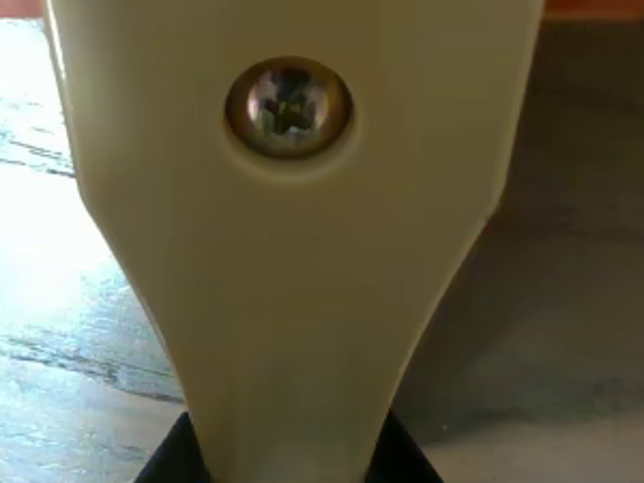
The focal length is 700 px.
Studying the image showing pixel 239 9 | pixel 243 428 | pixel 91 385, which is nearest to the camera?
pixel 239 9

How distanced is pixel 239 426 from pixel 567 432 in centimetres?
5.2

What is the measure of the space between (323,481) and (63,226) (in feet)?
0.132

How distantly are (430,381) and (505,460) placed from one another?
21mm

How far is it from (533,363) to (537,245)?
19mm

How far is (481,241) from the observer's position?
7.9 cm

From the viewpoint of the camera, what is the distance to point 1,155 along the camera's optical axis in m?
0.071

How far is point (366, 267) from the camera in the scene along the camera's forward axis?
0.060 meters

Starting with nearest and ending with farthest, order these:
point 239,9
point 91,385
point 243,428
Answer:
1. point 239,9
2. point 243,428
3. point 91,385

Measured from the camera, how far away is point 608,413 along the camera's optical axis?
98 millimetres

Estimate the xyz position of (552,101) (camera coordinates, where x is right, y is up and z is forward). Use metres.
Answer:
(0.022, 0.014, 0.069)

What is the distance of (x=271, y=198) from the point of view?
56mm

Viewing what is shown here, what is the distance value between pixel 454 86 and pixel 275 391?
1.36 inches

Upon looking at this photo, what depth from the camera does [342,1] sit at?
46mm

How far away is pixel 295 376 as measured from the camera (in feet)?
0.221

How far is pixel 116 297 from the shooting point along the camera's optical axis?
0.275 ft

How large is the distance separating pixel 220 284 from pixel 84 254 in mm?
27

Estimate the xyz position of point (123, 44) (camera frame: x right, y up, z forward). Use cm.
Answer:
(-1.4, 1.4, 4.8)

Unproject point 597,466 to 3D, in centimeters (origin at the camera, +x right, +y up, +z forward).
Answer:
(4.0, -3.2, 10.5)

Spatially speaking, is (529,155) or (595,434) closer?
(529,155)

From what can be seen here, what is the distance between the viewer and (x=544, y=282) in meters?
0.083

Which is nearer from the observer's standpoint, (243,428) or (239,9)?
(239,9)
